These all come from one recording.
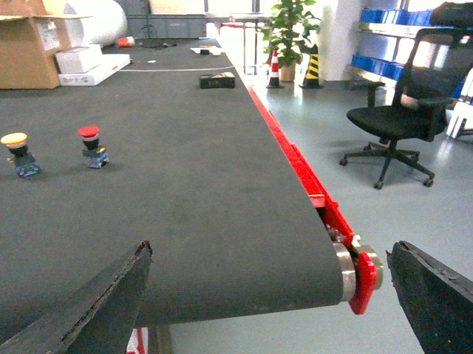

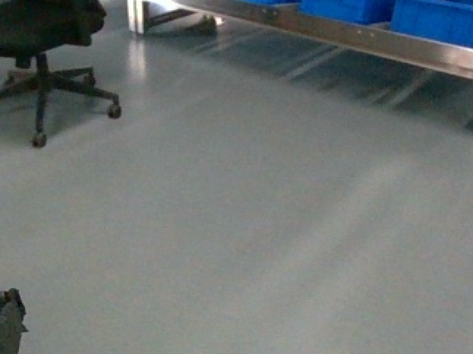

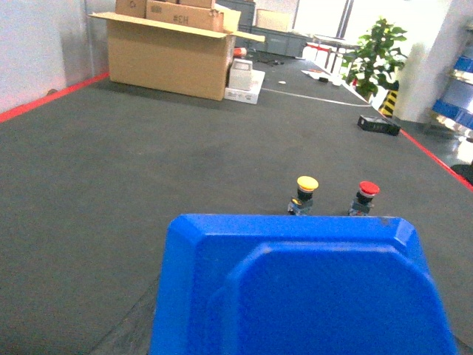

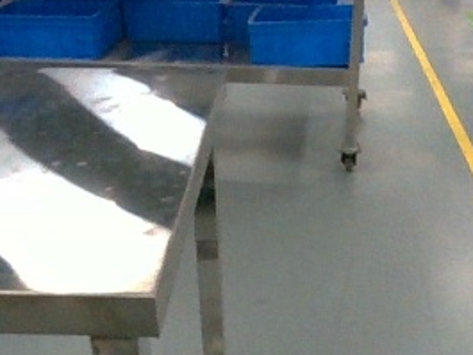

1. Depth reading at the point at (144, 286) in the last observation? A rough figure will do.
53 cm or so.
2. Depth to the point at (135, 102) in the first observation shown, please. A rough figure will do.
It's 104 cm away.
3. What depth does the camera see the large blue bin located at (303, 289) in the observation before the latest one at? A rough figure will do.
Looks like 6 cm.
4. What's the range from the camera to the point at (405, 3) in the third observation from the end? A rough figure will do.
About 230 cm from the camera.
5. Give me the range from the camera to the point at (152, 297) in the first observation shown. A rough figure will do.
Approximately 37 cm.
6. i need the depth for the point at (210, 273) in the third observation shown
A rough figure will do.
Somewhere near 7 cm.
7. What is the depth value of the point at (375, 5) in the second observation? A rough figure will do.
251 cm.
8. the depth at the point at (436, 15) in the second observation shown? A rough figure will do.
224 cm.
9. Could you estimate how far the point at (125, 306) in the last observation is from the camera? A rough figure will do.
Around 52 cm.
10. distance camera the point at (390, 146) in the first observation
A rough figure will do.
Close to 217 cm.
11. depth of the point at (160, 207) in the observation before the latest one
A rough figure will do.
The camera is 56 cm from the point at (160, 207) in the observation before the latest one.
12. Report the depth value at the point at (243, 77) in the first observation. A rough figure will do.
Depth: 135 cm.
